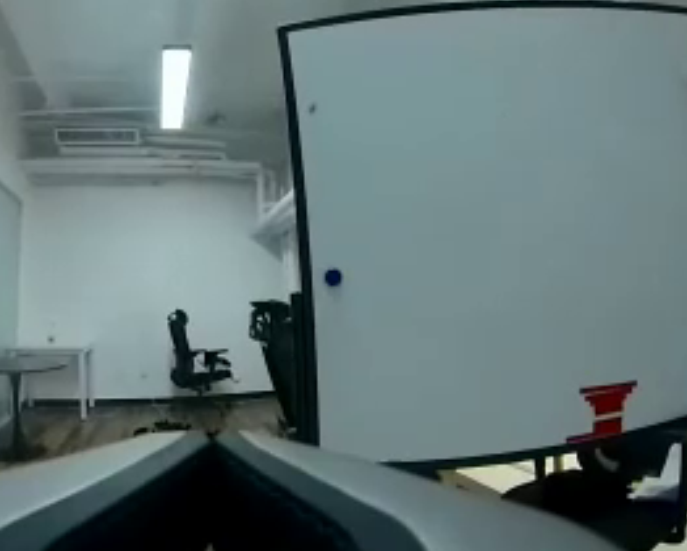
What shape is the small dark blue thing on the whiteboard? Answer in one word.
Round
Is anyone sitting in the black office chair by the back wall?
No, that chair is empty.
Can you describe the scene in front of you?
I see an indoor room with white walls, a wood-look floor and a lit ceiling light. A large whiteboard with a black frame fills much of the right side, with a dark blue dot and a red shape on it. In the background on the left there are a black office chair and tables, and parts of a grey and black object, possibly my gripper, are at the bottom.
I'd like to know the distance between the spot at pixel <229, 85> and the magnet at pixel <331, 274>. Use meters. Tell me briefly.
Close to 3.19m.
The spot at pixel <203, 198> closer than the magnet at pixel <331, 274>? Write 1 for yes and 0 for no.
0
